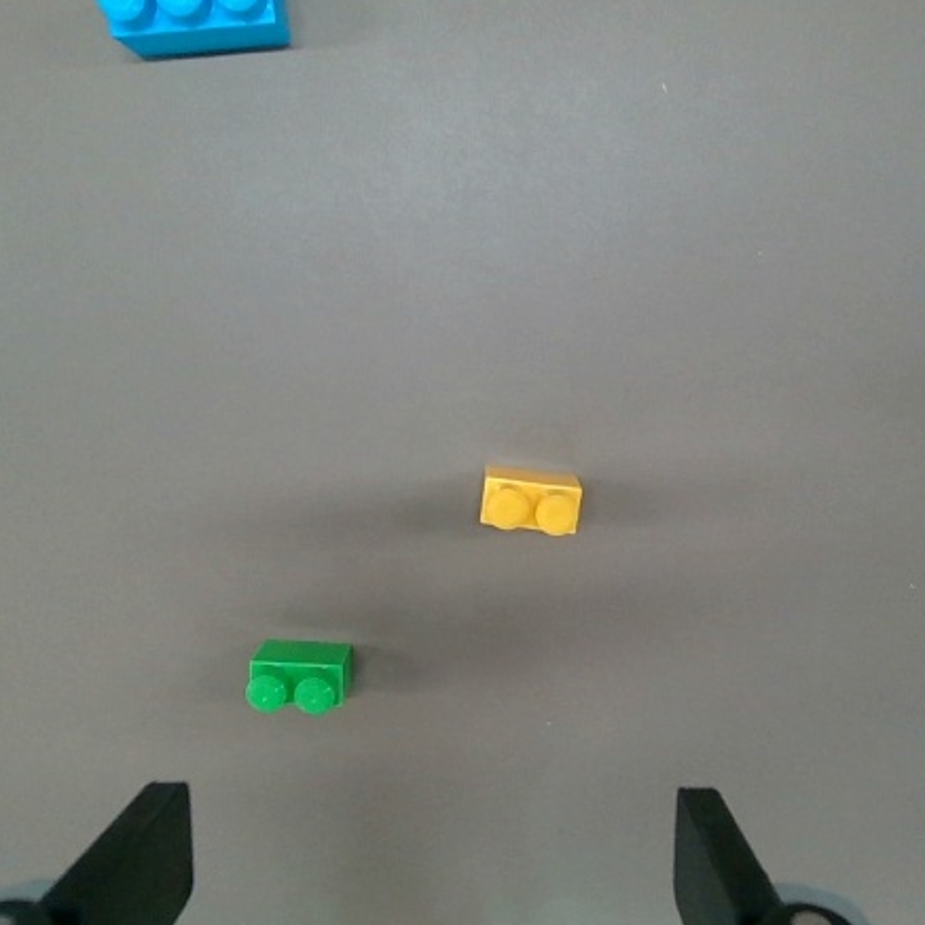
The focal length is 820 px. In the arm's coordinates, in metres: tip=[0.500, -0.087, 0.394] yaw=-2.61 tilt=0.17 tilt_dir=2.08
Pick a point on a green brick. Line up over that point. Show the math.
Green brick: at (305, 674)
Where the gripper would land: (474, 434)
Error right in the image ≈ -0.116 m
Error up in the image ≈ -0.151 m
Image right, in the arm's axes = (cos(yaw), sin(yaw)) = (cos(-2.61), sin(-2.61)) = (-0.862, -0.507)
Image up, in the arm's axes = (-sin(yaw), cos(yaw)) = (0.507, -0.862)
Move = error right × image right + error up × image up = -0.116 × (-0.862, -0.507) + (-0.151) × (0.507, -0.862) = (0.023, 0.189) m
Target = tip + move = (0.500, -0.087) + (0.023, 0.189) = (0.523, 0.102) m
Length of the move = √(0.023² + 0.189²) = 0.190 m
Lined up to begin with (within 0.02 m)? 0.190 ≥ 0.02, so no
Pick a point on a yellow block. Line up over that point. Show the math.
Yellow block: at (521, 500)
Where the gripper would land: (474, 434)
Error right in the image ≈ 0.030 m
Error up in the image ≈ -0.032 m
Image right, in the arm's axes = (cos(yaw), sin(yaw)) = (cos(-2.61), sin(-2.61)) = (-0.862, -0.507)
Image up, in the arm's axes = (-sin(yaw), cos(yaw)) = (0.507, -0.862)
Move = error right × image right + error up × image up = 0.030 × (-0.862, -0.507) + (-0.032) × (0.507, -0.862) = (-0.042, 0.012) m
Target = tip + move = (0.500, -0.087) + (-0.042, 0.012) = (0.458, -0.075) m
Length of the move = √((-0.042)² + 0.012²) = 0.044 m
Lined up to begin with (within 0.02 m)? 0.044 ≥ 0.02, so no
